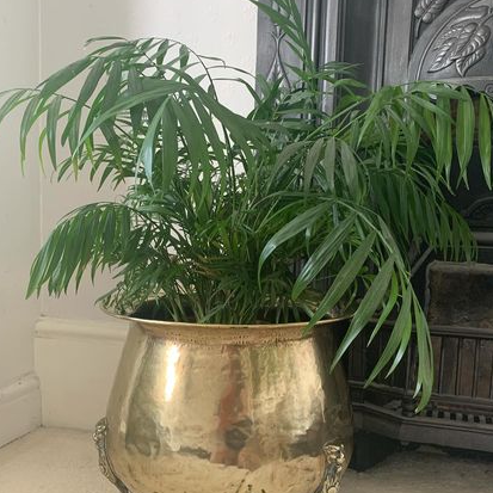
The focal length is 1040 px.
Give me the longest visible dimension of the planter rim. I need it in meters. Number only. 0.34
Work out how far the brass planter is from the camera's viewpoint. I need it in meters. Number only. 1.46
